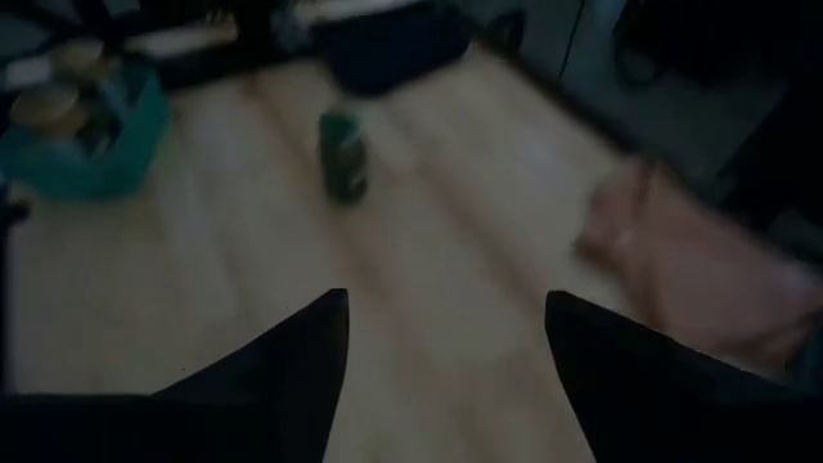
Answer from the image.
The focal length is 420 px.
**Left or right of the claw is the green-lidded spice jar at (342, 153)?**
left

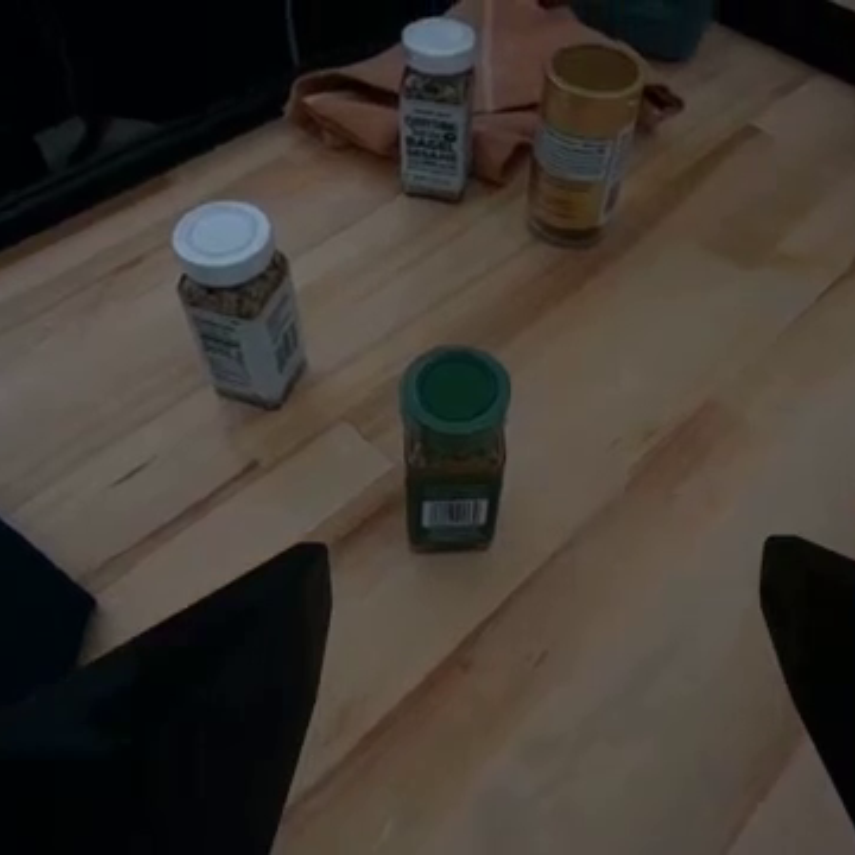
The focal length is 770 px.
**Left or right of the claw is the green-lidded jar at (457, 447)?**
left

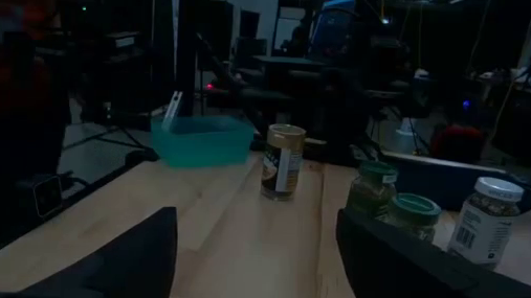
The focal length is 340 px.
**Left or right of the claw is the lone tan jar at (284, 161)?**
right

